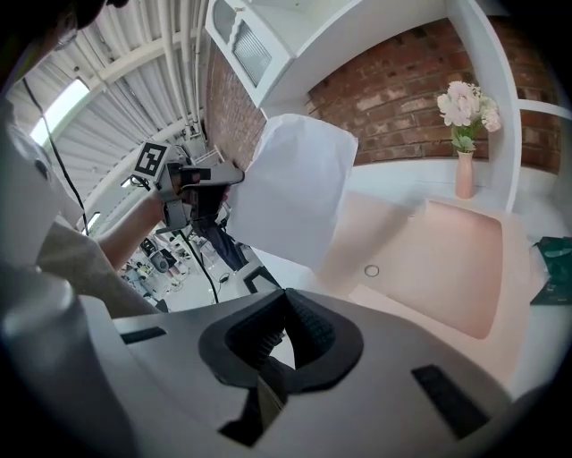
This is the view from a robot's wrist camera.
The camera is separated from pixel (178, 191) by 7.1 in.
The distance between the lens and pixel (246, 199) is 9.3 in.
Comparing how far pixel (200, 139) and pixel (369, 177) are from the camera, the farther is pixel (200, 139).
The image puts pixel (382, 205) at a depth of 14.6 in.
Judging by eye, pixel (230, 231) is 9.4 in from the camera.
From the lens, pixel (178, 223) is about 7.5 in away.
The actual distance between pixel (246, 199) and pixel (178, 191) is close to 4.6 in.
